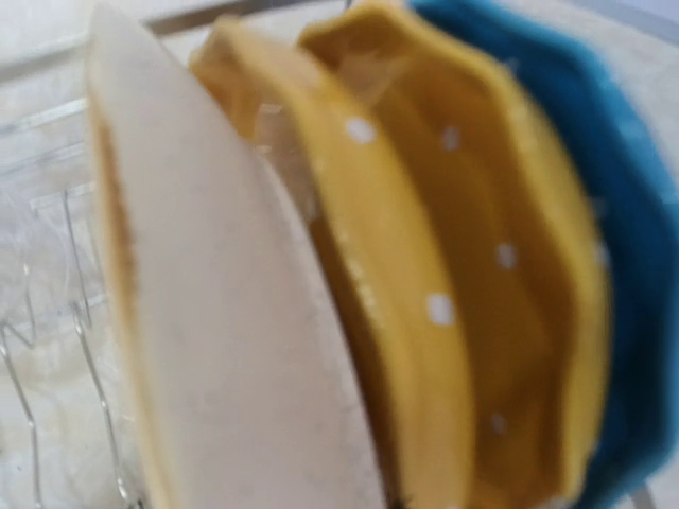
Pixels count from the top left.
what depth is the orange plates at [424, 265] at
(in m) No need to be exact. Around 0.10 m.
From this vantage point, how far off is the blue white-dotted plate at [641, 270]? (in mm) Roughly 118 mm from the viewpoint.
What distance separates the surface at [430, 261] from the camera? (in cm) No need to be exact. Close to 10 cm.
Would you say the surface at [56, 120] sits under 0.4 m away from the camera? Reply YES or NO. YES.
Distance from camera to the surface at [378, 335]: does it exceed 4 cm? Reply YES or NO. YES.
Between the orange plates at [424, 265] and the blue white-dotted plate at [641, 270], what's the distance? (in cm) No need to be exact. Around 6 cm, point to point.
